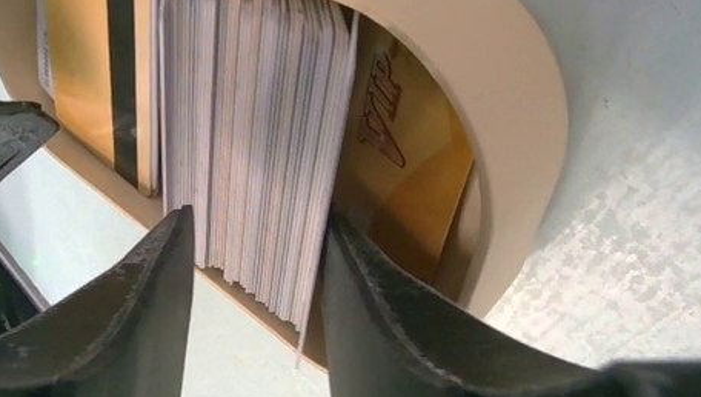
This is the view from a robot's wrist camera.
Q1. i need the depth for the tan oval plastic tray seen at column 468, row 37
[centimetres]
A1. Approximately 11.4 cm

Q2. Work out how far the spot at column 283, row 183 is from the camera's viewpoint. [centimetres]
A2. Approximately 14.5 cm

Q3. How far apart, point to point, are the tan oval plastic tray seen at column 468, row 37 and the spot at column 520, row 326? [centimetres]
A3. Approximately 9.7 cm

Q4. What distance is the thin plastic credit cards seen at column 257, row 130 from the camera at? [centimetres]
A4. Approximately 14.4 cm

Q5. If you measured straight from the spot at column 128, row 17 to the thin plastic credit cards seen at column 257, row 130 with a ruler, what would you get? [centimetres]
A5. Approximately 5.7 cm

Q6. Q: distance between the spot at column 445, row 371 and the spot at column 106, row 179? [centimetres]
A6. Approximately 17.3 cm

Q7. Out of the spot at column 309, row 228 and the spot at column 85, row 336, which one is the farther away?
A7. The spot at column 309, row 228

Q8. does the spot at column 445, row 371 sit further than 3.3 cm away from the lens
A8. Yes

